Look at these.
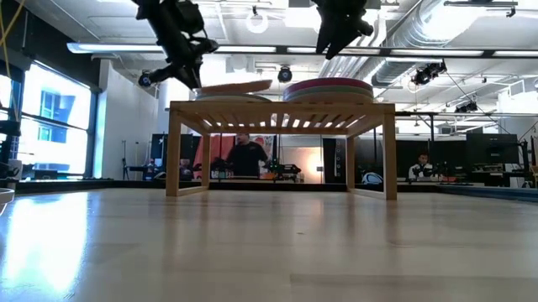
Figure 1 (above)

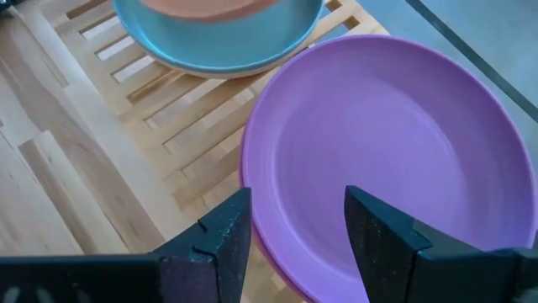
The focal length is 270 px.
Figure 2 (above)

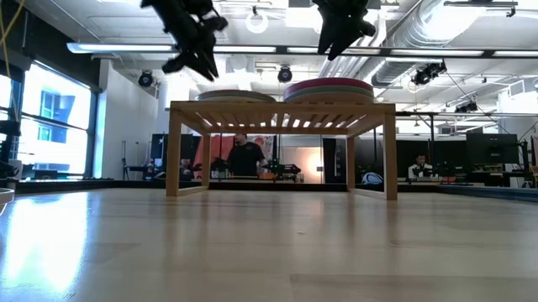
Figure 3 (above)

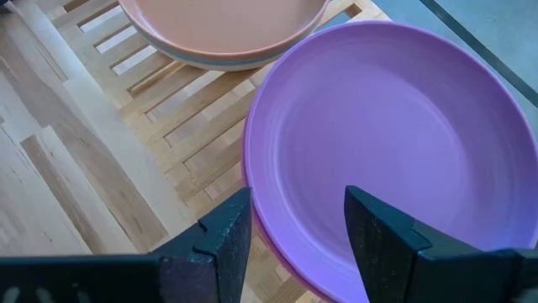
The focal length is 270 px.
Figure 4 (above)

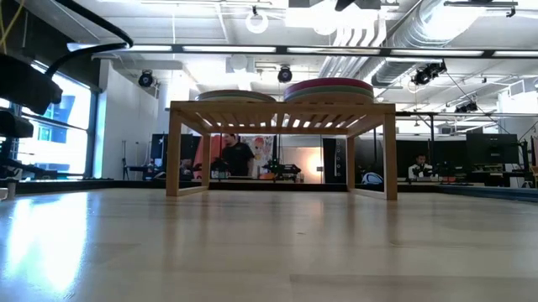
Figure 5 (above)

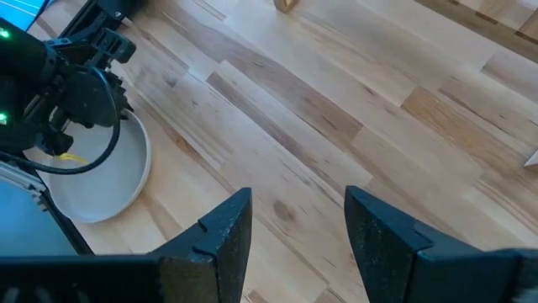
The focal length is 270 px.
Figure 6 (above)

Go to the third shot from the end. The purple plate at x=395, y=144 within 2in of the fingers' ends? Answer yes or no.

no

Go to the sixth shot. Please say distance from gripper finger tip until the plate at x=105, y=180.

Something like 17.1in.

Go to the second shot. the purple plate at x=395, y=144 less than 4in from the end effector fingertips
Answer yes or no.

no

